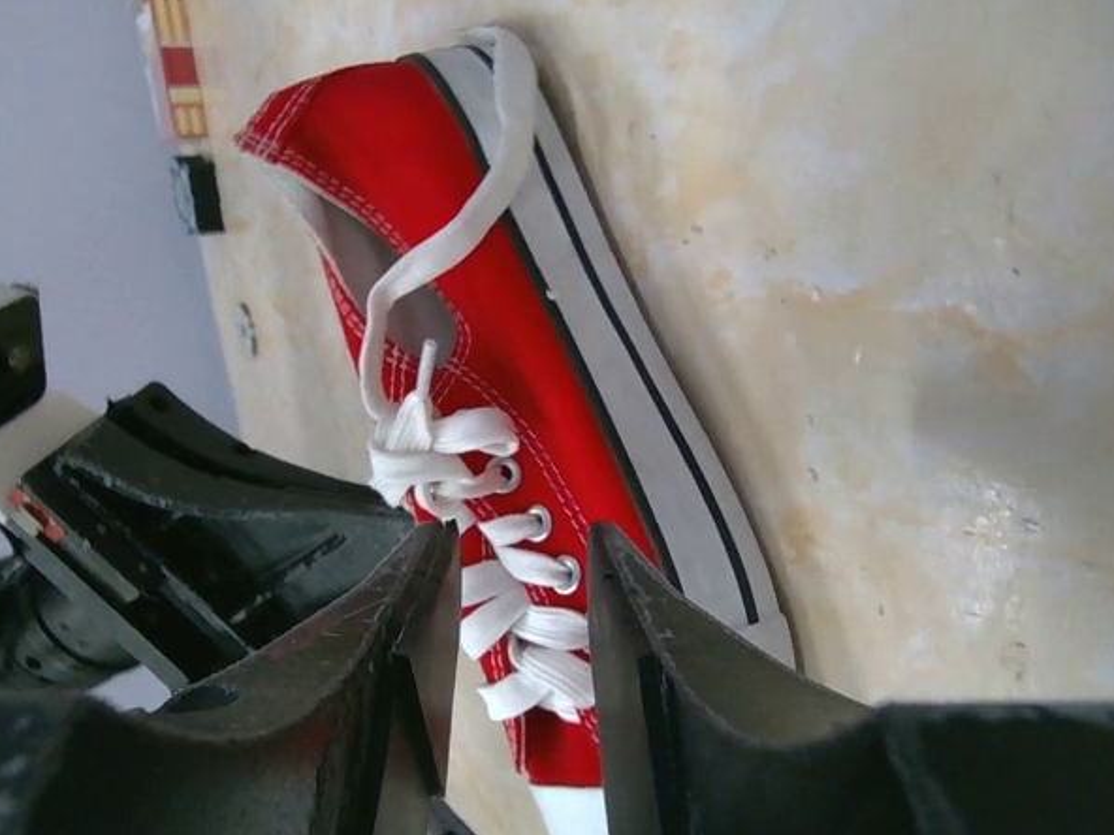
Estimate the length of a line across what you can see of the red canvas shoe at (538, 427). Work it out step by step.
Real size ≈ 8.0 cm
Edge pixels: (388, 498), (667, 367)
Size in the image = √((667 − 388)² + (498 − 367)²) = 308 px
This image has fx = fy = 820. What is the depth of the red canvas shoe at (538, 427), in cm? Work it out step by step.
Depth = focal length × real size ÷ size in the image = 820 × 8.0 ÷ 308 = 21.3 cm
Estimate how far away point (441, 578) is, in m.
0.12
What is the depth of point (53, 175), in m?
0.64
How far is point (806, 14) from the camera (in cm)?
15.0
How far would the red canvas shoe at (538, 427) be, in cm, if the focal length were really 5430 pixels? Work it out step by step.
Depth = focal length × real size ÷ size in the image = 5430 × 8.0 ÷ 308 = 141.0 cm
